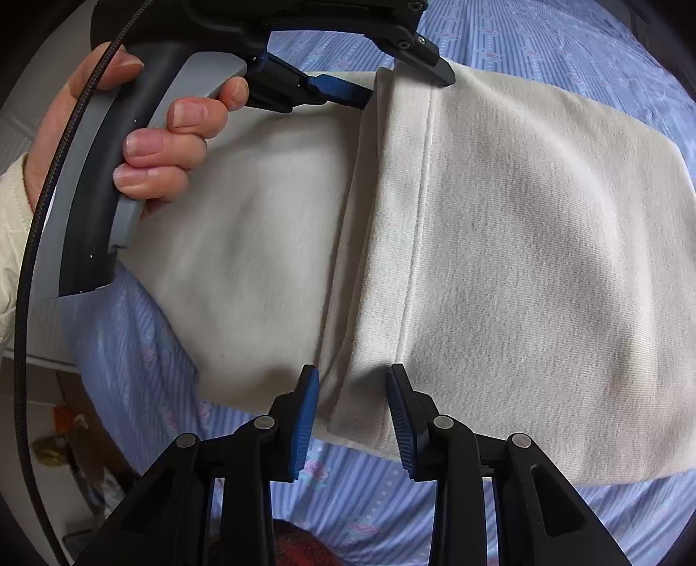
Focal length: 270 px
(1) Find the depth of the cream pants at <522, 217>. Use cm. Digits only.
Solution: 11.4
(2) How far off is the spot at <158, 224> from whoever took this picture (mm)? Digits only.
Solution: 203
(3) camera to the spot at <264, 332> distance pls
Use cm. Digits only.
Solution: 15.0
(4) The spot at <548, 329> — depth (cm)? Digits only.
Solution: 10.4
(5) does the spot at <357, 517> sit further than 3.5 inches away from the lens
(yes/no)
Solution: Yes.
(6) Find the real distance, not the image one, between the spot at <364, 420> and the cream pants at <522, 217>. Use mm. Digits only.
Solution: 130
